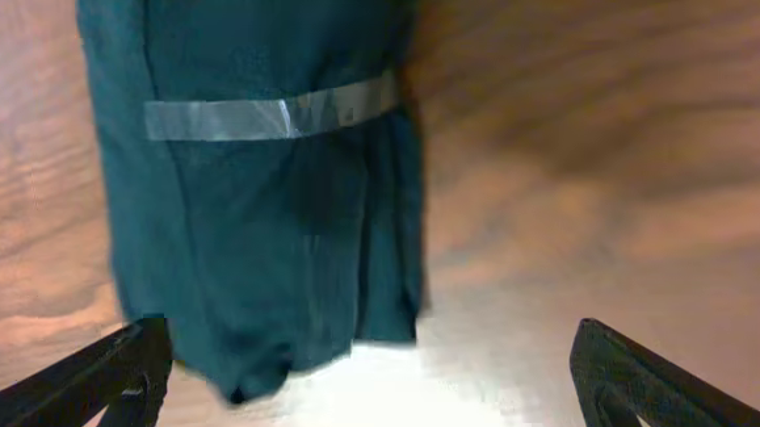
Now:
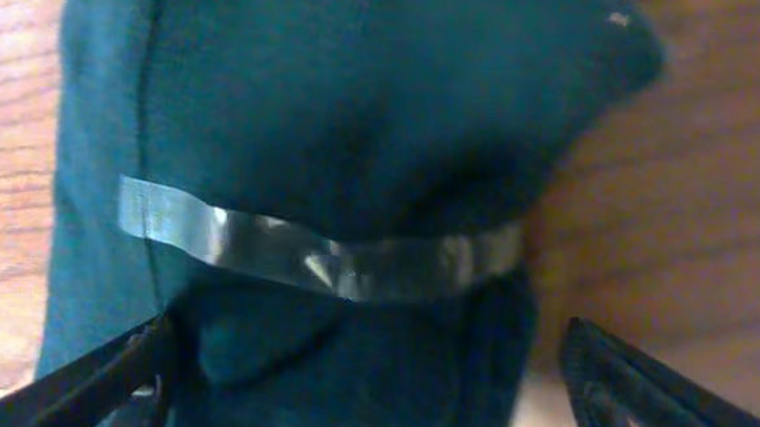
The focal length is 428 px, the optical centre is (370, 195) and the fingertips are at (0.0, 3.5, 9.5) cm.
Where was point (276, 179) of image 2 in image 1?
[236, 75]
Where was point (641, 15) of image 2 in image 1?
out of view
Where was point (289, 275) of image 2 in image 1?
[257, 133]
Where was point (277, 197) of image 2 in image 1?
[239, 86]
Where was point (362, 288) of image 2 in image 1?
[301, 127]
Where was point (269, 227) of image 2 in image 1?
[240, 106]
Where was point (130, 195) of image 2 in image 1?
[152, 114]
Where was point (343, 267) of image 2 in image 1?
[288, 117]
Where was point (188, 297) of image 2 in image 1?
[198, 174]
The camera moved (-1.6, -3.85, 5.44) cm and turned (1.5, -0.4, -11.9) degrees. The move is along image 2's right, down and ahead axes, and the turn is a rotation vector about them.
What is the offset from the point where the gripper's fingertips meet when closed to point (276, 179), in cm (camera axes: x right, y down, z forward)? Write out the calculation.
Match in image 1: (236, 75)
Lens distortion: small
Corrected for the turn = (236, 75) rotated by (-1.5, 0.4, 11.9) degrees = (266, 63)
Disparity in y = 63 - 179 = -116 px
Pixels from centre = 63 - 195 = -132 px
Depth = (focal length · move down - pixels from centre · move ahead) / disparity = (428 · (-3.85) - (-132) · 5.44) / (-116) = (-1647.8 - (-718.08)) / (-116) = -929.72 / (-116) = 8.0 cm
Right of the camera = (x - centre x) · depth / focal length = (276 - 370) · 8.0 / 428 = -1.8 cm
Down from the camera = (y - centre y) · depth / focal length = (179 - 195) · 8.0 / 428 = -0.3 cm
From the fingertips = (right, down, depth) - fingertips = (-1.8, -0.3, 8.0) - (0.0, 3.5, 9.5) = (-1.8, -3.8, -1.5) cm
Between the fingers? no
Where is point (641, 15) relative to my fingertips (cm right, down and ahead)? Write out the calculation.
Match in image 1: out of view, so can't triangulate
Depth by eye ≈ 9.1 cm
Right of the camera = (x - centre x) · depth / focal length = (641 - 370) · 9.1 / 428 = 5.8 cm
Down from the camera = (y - centre y) · depth / focal length = (15 - 195) · 9.1 / 428 = -3.8 cm
From the fingertips = (right, down, depth) - fingertips = (5.8, -3.8, 9.1) - (0.0, 3.5, 9.5) = (5.8, -7.3, -0.4) cm
Between the fingers? no
